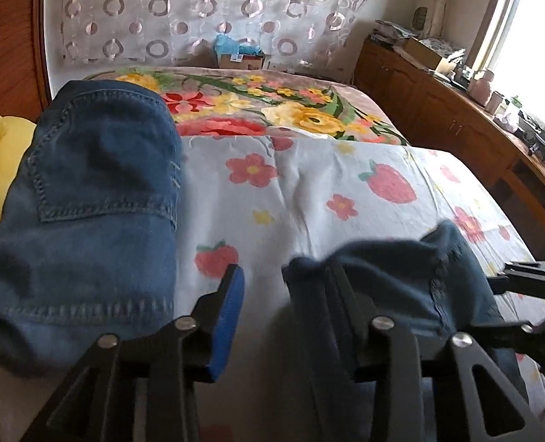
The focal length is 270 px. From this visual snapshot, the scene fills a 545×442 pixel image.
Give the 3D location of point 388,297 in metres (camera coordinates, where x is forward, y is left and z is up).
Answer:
(0.123, -0.058, -0.039)

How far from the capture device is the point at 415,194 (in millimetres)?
313

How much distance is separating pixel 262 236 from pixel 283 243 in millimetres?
18

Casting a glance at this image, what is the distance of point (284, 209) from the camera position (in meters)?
0.25

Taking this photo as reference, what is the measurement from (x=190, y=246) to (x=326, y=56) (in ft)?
6.73

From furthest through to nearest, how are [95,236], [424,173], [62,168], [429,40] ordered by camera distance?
1. [429,40]
2. [424,173]
3. [62,168]
4. [95,236]

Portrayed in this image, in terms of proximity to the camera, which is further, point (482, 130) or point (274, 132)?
point (482, 130)

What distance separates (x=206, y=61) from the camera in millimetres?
1589

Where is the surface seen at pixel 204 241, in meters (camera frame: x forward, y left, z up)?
(0.209, 0.054, -0.016)

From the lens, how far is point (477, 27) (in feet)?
3.46

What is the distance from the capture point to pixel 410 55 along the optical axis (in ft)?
4.51

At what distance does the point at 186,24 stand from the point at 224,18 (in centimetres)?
25.9

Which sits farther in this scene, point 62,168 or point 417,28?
point 417,28

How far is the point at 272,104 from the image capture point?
3.221 feet

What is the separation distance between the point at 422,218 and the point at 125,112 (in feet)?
1.12

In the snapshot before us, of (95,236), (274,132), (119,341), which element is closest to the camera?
(119,341)

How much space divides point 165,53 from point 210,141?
1694 millimetres

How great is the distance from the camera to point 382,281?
0.410 feet

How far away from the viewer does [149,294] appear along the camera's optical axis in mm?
131

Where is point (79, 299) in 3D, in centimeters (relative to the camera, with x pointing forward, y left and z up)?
(11.0, 10.2, -4.3)

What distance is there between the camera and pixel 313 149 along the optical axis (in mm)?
325

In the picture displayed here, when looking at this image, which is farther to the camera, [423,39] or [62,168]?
[423,39]

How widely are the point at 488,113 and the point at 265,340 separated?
5.486 ft
